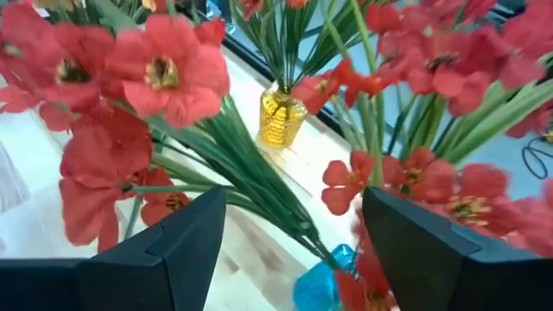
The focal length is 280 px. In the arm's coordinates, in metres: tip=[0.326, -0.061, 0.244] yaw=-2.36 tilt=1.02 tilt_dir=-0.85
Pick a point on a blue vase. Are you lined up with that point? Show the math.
Blue vase: at (315, 289)
Spot straight below the gripper: (259, 309)
Gap right in the image ≈ 0.049 m
Gap up in the image ≈ 0.009 m
Image right, in the arm's axes = (cos(yaw), sin(yaw)) = (cos(-2.36), sin(-2.36)) = (-0.710, -0.704)
Image up, in the arm's axes = (-sin(yaw), cos(yaw)) = (0.704, -0.710)
Move = gap right · image right + gap up · image up = 0.049 · (-0.710, -0.704) + 0.009 · (0.704, -0.710) = (-0.028, -0.041) m
Goal = tip + move = (0.326, -0.061) + (-0.028, -0.041) = (0.298, -0.102) m
Length of the move = √((-0.028)² + (-0.041)²) = 0.050 m
Lined up (within 0.02 m)? 0.050 ≥ 0.02, so no
